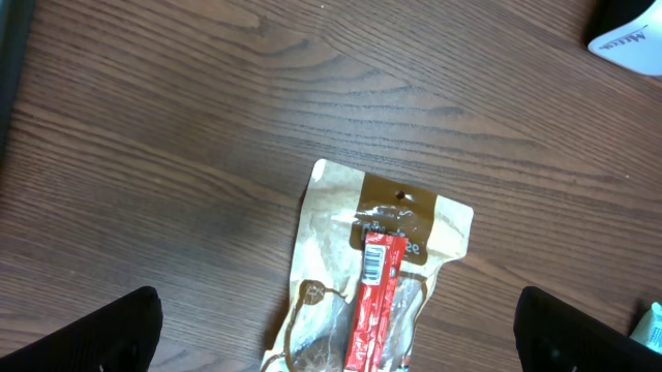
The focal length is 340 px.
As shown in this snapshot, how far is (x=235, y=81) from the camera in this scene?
260 millimetres

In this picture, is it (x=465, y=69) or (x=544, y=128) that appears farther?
(x=544, y=128)

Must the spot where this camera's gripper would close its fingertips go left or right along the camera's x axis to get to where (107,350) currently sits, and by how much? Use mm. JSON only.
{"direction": "left", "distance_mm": 51}

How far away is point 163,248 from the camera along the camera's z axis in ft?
0.895

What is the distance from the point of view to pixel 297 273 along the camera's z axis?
28.2 centimetres

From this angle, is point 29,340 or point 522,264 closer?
point 29,340

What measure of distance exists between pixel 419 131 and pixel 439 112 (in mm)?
24

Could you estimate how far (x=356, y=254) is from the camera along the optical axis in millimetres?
269

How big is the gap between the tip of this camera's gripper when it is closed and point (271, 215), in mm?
194

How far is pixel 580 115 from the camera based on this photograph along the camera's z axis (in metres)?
0.314

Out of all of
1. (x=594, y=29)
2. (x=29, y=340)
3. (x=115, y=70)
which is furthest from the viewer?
(x=594, y=29)

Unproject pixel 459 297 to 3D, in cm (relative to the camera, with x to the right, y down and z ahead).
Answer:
(12.4, 10.8, 32.7)

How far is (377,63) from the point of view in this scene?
275mm

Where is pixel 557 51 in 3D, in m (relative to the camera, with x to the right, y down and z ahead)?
(0.202, -0.122, 0.299)

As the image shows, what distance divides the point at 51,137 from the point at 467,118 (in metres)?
0.331

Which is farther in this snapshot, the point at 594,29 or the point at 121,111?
the point at 594,29

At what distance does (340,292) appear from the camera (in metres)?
0.281

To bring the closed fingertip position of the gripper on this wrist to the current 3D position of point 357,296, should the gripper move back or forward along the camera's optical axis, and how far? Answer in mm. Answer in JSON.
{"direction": "forward", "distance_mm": 182}

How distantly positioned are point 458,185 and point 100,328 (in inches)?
11.31

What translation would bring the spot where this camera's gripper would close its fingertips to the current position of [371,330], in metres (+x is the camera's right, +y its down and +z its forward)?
(0.033, 0.085, 0.183)

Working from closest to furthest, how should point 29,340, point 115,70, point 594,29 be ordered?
point 115,70
point 29,340
point 594,29

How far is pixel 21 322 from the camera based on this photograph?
265 millimetres

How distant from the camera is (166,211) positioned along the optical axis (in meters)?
0.268

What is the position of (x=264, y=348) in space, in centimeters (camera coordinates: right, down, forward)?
(-6.2, 14.7, 30.3)

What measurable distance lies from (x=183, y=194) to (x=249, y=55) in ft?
0.399

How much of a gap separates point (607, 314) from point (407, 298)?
0.249m

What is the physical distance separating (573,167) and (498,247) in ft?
0.349
